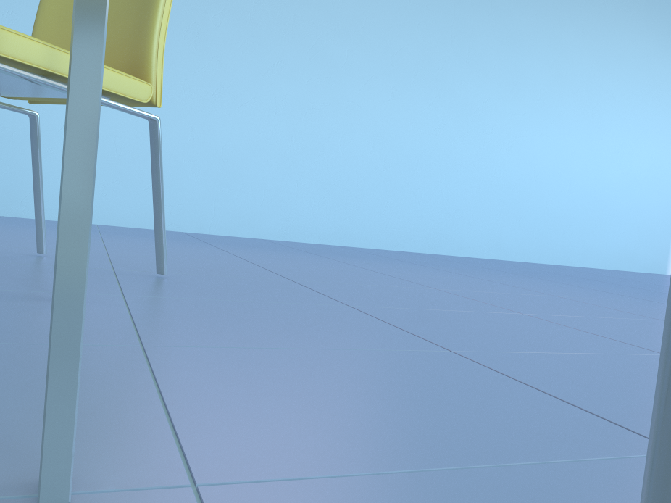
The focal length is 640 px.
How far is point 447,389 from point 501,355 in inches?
9.1

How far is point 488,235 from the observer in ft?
12.1

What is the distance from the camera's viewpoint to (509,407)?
0.59m

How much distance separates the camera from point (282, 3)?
3204 mm

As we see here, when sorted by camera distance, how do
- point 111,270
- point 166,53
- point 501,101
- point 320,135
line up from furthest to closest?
point 501,101 → point 320,135 → point 166,53 → point 111,270

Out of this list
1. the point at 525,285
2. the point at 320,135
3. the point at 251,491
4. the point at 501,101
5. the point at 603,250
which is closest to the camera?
the point at 251,491

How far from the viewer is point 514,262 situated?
3.66 meters

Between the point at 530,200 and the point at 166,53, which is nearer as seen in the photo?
the point at 166,53

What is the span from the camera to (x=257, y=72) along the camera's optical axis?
3.19m

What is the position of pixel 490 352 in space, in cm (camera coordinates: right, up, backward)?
(21, -14, -85)

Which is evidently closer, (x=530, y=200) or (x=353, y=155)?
(x=353, y=155)

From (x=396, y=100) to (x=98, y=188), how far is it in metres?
1.57

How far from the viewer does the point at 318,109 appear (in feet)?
10.8

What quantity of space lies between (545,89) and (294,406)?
11.8 ft

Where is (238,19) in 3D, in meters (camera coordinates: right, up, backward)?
(-0.47, 1.13, -3.14)

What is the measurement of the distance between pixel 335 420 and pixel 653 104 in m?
4.23

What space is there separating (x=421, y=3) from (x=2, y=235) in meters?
2.47

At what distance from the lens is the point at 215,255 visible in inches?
77.6

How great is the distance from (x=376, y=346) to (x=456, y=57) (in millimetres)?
3011

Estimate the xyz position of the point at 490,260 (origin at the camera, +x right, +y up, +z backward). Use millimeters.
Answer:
(859, -50, -3532)

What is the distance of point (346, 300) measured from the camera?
4.06ft

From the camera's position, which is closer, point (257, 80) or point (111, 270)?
point (111, 270)

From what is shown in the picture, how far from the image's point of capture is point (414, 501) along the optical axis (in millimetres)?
372
